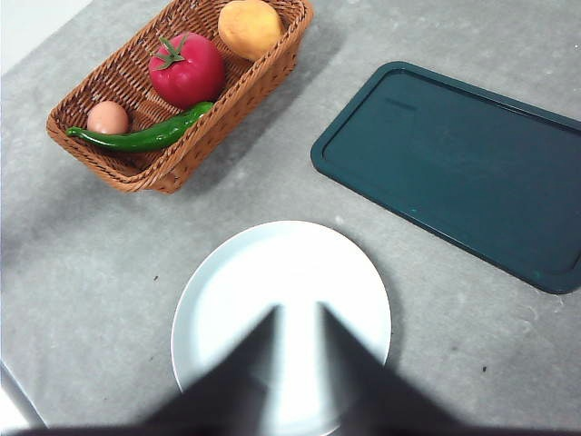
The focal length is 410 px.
Input: Horizontally, is the basket at [264, 86] to the left or right of the gripper in the frame?
[A] right [B] left
Output: [B]
Input: To place the basket at [264, 86] at the green pepper at [146, 136], which direction across the image would it travel, left or right?
[A] right [B] left
Output: [B]
Input: Name the horizontal side of the gripper, as seen in the picture, where the orange fruit at [247, 27] is.
[A] left [B] right
Output: [A]
Input: To end up at the green pepper at [146, 136], should the plate at [282, 291] be nudged left or right?
[A] right [B] left
Output: [B]
Input: Relative to the plate at [282, 291], is the tomato at [188, 69] on the left or the right in the image?
[A] right [B] left
Output: [B]
Input: Gripper should back off from the tomato at [188, 69]. Down or up in the image?
[A] down [B] up
Output: [A]
Input: Moving forward 21 in, would the gripper's fingertips go farther than the tomato at [188, 69]?
[A] Yes [B] No
Output: [A]
